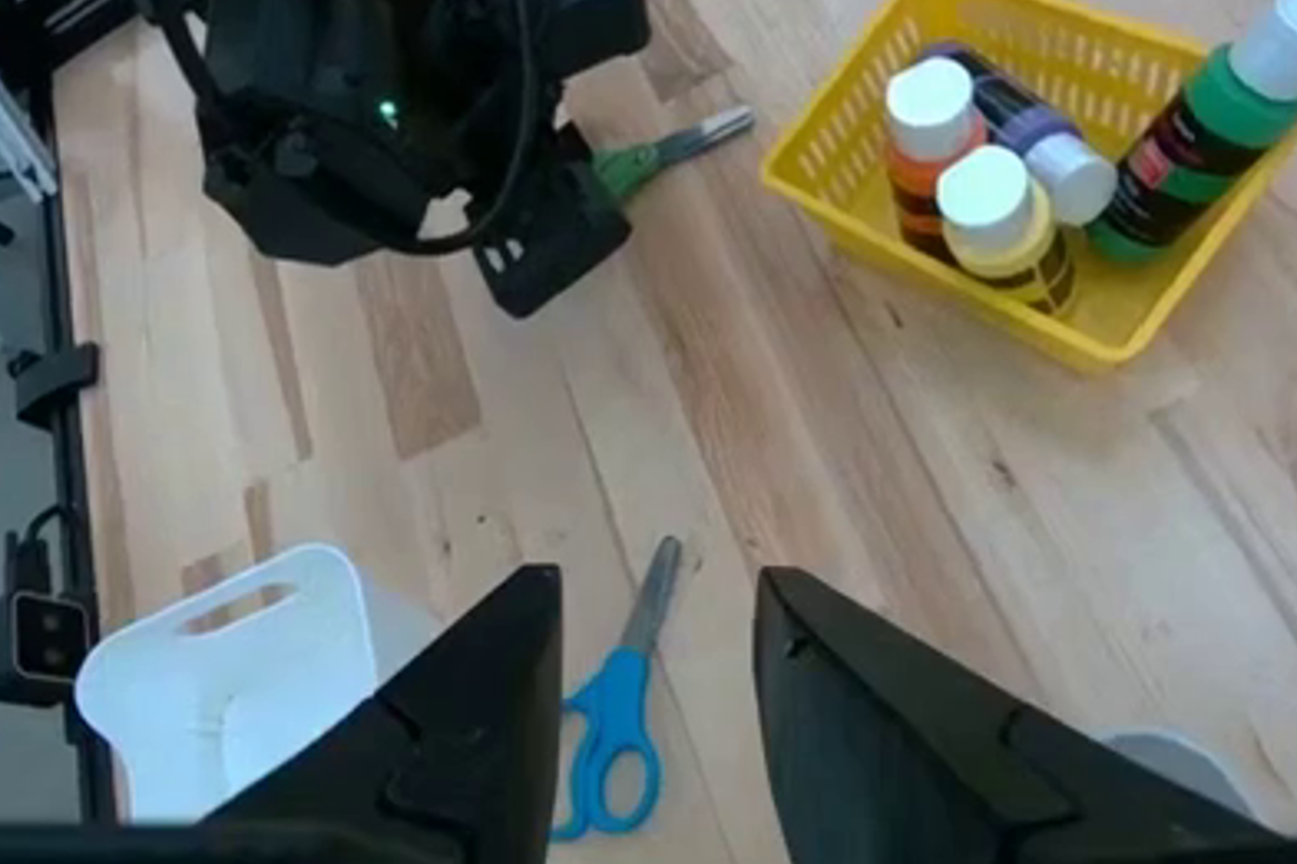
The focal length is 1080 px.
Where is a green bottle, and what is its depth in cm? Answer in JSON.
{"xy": [1215, 127], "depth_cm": 33.5}
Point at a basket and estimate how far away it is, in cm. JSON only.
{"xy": [1106, 67], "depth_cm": 38.8}
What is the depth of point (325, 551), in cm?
40.4
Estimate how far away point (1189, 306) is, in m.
0.39
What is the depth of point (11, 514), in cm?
181.3
